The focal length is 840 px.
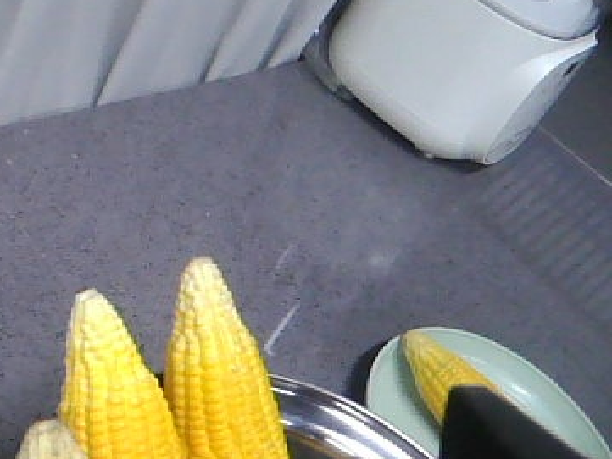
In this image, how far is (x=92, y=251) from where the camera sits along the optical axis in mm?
578

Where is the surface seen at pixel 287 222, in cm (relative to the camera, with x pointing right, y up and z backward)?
(-1.6, 0.6, -70.9)

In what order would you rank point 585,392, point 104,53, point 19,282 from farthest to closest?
point 585,392 → point 104,53 → point 19,282

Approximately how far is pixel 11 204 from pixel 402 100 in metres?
0.396

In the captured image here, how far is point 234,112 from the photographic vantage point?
79.8 cm

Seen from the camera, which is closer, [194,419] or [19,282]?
[194,419]

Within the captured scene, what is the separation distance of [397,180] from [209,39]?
0.229m

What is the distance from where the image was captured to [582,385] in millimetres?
730

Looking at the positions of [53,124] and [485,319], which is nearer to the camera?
[53,124]

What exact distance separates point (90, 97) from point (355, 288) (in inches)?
10.65

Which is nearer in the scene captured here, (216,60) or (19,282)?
(19,282)

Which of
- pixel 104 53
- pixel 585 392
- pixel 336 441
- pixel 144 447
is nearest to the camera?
pixel 144 447

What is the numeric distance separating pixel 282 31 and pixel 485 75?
20.6 cm

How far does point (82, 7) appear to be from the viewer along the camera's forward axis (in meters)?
0.618

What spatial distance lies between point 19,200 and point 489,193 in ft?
1.662

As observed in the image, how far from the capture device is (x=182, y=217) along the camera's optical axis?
651mm

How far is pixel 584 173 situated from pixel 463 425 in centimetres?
98.2

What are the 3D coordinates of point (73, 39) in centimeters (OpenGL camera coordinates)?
(-17.8, 14.6, -63.3)

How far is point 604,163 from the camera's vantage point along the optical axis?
1086mm

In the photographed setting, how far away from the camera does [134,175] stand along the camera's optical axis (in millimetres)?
662

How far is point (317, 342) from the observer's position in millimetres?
617

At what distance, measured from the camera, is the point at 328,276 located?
680 millimetres

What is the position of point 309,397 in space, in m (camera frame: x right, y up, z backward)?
(0.001, -0.076, -0.381)
